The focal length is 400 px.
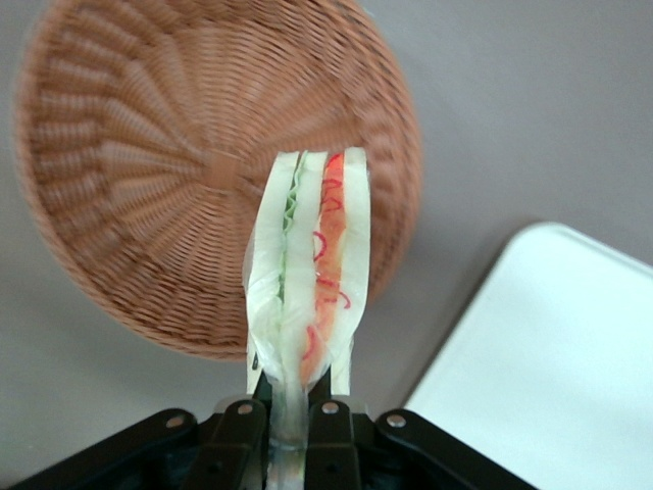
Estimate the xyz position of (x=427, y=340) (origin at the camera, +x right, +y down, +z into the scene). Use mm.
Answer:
(88, 82, 358)

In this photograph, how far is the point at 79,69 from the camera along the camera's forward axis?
286 millimetres

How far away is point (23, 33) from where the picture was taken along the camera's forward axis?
316mm

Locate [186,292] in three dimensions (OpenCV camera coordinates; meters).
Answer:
(-0.127, 0.037, 0.351)

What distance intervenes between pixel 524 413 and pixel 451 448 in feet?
1.070

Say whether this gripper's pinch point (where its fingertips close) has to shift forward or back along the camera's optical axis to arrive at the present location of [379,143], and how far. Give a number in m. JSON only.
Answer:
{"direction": "forward", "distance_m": 0.110}

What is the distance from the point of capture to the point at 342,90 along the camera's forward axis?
0.288m

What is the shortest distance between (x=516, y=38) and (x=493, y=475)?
297mm

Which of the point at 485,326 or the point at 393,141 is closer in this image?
the point at 393,141

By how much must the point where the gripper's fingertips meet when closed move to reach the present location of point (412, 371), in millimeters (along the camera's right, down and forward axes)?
(90, 60, 205)

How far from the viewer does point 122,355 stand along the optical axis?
39.7cm

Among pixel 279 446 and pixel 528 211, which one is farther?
pixel 528 211

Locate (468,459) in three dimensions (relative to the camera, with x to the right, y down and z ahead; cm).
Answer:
(3.3, 5.0, 9.3)

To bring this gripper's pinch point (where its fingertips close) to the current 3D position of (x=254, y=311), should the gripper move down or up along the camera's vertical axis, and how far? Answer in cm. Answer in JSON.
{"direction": "up", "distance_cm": 2.9}

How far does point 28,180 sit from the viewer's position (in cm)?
29.2

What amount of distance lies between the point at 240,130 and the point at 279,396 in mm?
232

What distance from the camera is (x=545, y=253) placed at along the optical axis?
12.66 inches

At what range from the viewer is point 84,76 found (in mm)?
290

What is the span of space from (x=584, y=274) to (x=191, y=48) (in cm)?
35.7

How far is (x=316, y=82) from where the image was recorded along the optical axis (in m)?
0.290

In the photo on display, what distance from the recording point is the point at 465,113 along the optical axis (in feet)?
0.983

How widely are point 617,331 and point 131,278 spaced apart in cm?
41.8

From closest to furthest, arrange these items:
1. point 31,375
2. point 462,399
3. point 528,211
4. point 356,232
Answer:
point 356,232 → point 528,211 → point 462,399 → point 31,375

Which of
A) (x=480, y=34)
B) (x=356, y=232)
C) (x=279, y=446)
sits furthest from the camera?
(x=480, y=34)

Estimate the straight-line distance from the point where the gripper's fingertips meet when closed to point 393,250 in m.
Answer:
0.136

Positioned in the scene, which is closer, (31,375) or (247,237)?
(247,237)

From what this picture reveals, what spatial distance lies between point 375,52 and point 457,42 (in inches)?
3.34
